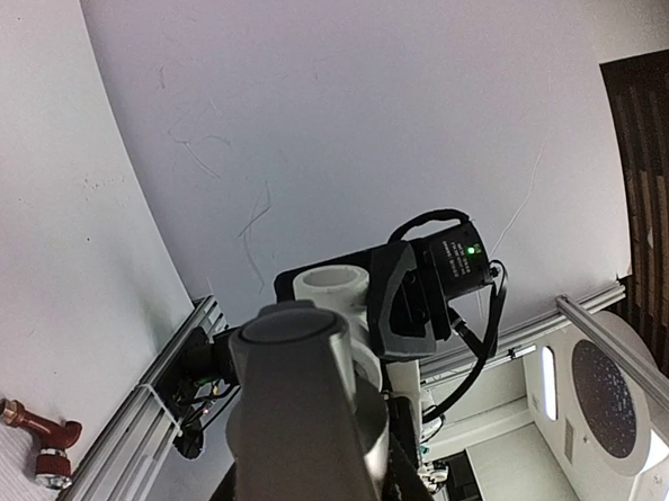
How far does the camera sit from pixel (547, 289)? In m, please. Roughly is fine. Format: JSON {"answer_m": 0.75}
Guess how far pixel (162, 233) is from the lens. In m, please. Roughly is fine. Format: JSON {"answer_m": 0.71}
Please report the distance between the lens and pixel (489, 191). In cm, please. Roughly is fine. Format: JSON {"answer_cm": 69}
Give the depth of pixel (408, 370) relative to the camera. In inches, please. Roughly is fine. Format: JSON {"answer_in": 9}
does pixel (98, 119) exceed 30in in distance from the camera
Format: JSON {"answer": false}
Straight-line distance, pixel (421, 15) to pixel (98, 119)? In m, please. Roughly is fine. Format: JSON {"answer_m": 0.61}
